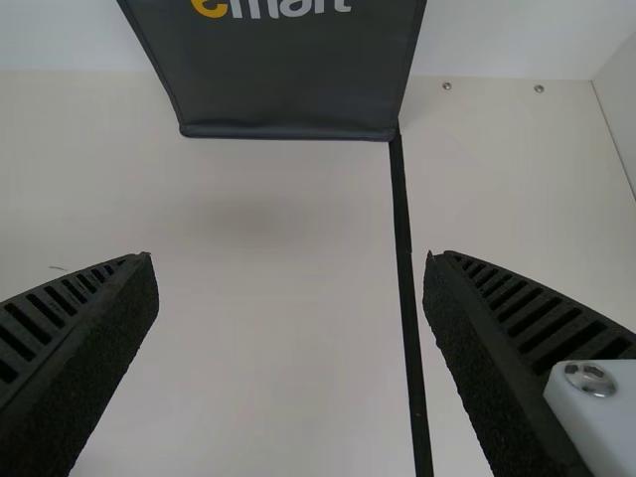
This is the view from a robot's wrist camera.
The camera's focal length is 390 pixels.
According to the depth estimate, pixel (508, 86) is 23 in from the camera.
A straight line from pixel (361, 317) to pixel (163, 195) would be 12 in long.
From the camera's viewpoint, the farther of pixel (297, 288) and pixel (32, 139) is pixel (32, 139).
